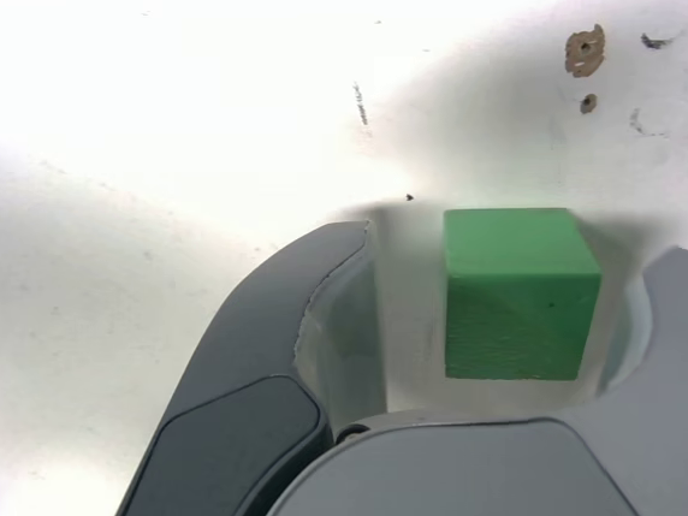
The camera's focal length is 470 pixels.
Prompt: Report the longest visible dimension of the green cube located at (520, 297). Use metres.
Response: 0.054

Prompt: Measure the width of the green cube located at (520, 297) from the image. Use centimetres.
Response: 3.8

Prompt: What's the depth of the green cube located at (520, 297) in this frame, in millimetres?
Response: 120

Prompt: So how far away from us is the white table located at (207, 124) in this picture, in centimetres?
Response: 15.0

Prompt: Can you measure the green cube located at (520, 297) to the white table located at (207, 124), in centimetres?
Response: 11.0

